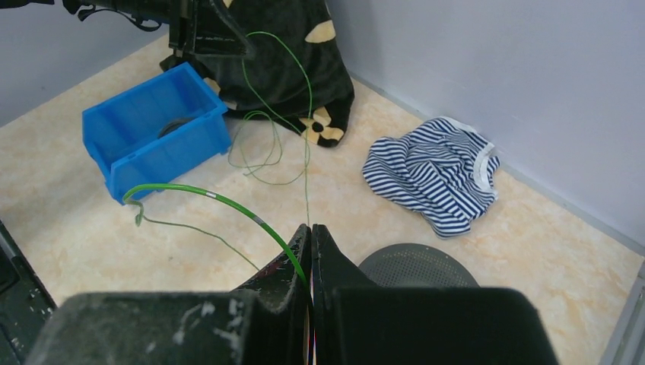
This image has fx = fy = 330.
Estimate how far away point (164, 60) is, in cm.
73.2
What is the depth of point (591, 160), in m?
0.54
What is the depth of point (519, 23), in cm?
48.7
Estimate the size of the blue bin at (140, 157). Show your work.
Actual size ~ 25.5 cm
Edge pixels: (95, 161), (221, 100)
Size in the image = sqrt((221 - 95)**2 + (161 - 100)**2) = 140 px
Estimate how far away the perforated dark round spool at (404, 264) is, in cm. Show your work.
Actual size ~ 14.6 cm
Edge pixels: (360, 264), (462, 265)
Size in the image = sqrt((462 - 360)**2 + (265 - 264)**2) = 102 px
Distance = focal length * actual size / size in the image = 330 * 14.6 / 102 = 47.2 cm
